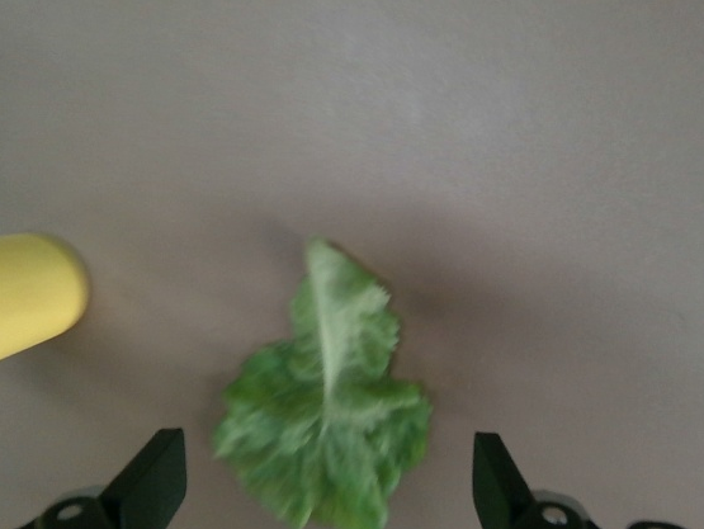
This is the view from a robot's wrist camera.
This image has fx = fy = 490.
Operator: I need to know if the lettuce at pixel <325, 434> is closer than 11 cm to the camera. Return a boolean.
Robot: false
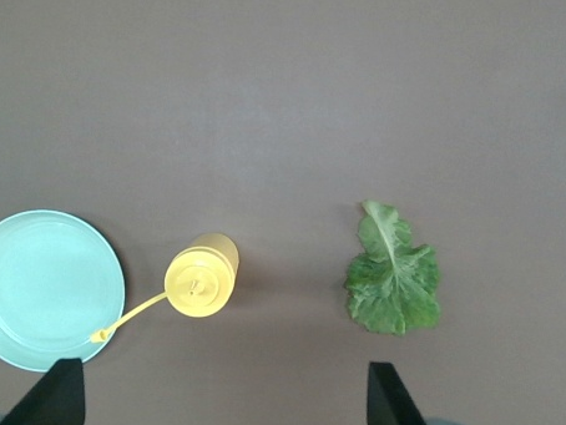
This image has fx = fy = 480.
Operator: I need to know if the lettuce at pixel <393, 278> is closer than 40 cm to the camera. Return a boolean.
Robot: false
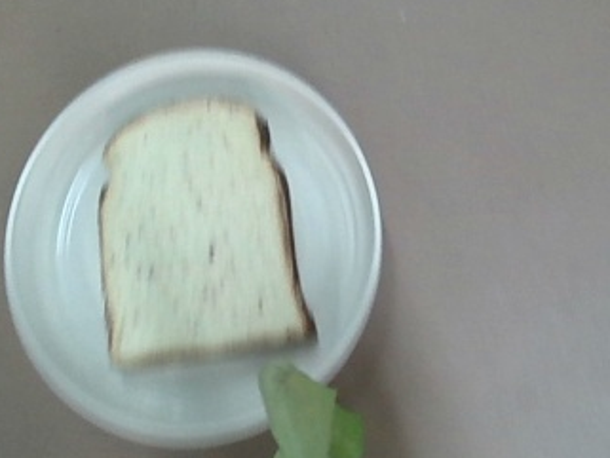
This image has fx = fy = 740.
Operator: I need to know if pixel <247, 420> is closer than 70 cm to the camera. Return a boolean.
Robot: true
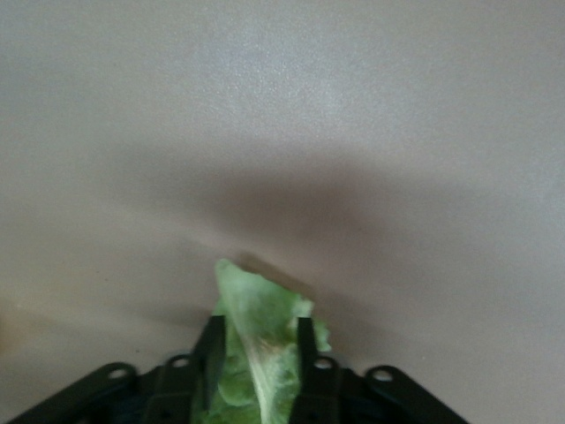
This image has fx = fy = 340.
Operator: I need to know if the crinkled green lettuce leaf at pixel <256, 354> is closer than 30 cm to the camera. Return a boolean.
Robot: true
